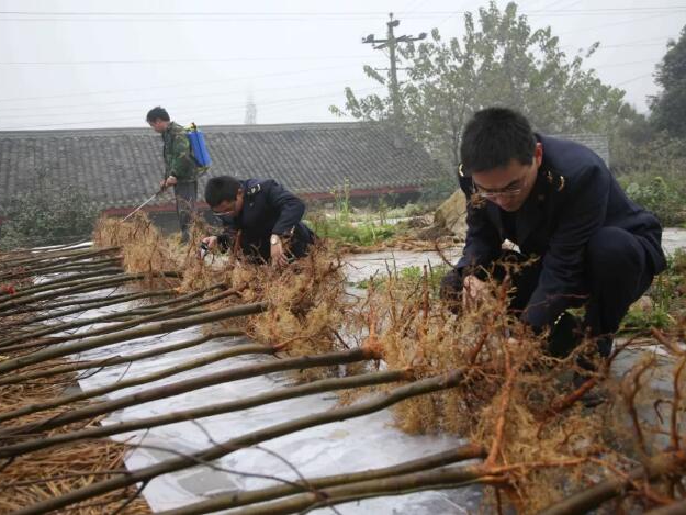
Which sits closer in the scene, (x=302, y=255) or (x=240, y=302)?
(x=240, y=302)

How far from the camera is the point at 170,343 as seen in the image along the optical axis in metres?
3.54

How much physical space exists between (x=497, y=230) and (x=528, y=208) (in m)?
0.30

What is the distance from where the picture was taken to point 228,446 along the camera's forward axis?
1.48 m

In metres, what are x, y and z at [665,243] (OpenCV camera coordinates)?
(3.48, -0.15, 6.78)

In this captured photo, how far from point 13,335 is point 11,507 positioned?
1.73 meters

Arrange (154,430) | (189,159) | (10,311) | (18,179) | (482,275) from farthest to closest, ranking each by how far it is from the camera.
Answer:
(18,179) > (189,159) > (10,311) > (482,275) > (154,430)

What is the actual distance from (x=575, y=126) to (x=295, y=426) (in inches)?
899

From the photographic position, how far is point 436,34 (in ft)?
70.2

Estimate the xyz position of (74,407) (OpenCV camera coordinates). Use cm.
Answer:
(-107, 60, 249)

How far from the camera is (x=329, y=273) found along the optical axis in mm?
2970

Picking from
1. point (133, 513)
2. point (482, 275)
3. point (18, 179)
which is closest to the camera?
point (133, 513)

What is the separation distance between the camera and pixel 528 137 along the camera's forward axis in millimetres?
2229

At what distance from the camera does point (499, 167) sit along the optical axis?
87.0 inches

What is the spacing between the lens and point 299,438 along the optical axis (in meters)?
2.04

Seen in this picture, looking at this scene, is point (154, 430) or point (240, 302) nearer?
point (154, 430)

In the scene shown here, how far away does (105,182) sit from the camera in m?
18.1

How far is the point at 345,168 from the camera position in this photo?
2114 centimetres

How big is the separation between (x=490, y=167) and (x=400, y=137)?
2158 cm

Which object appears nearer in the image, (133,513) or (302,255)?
(133,513)

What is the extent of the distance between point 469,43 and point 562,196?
2014cm

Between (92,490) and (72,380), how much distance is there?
153 centimetres

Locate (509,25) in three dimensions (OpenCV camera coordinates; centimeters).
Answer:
(564, -783, 2121)
